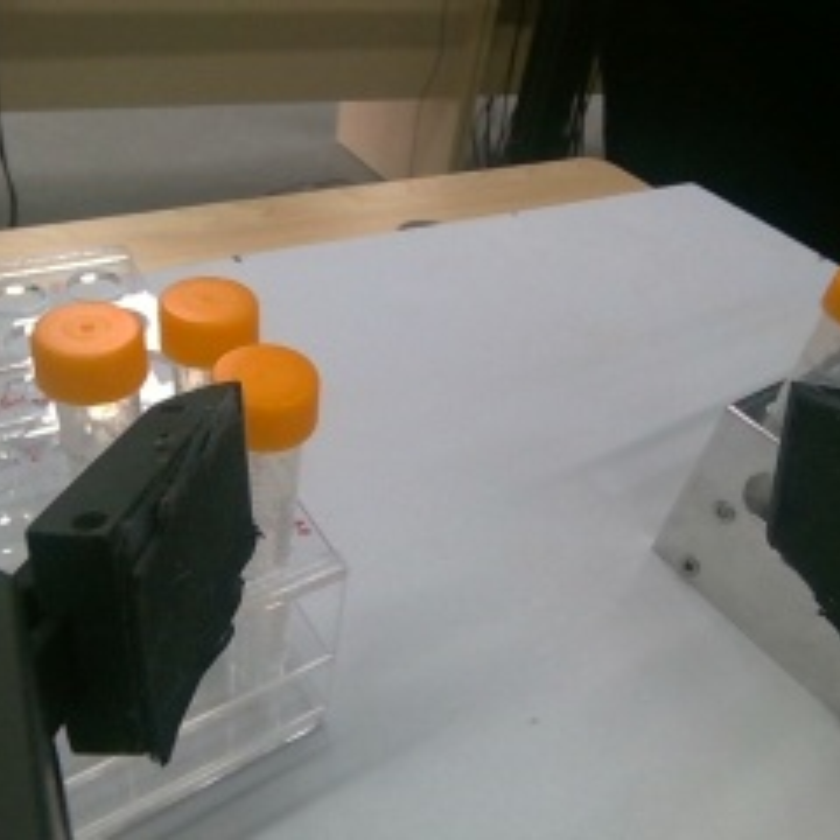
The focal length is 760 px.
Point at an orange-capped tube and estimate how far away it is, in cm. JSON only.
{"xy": [208, 306], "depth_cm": 15.8}
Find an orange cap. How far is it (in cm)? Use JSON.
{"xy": [278, 376], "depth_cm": 14.5}
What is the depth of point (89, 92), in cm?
136.3
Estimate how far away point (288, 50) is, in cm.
149.9
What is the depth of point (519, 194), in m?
0.59
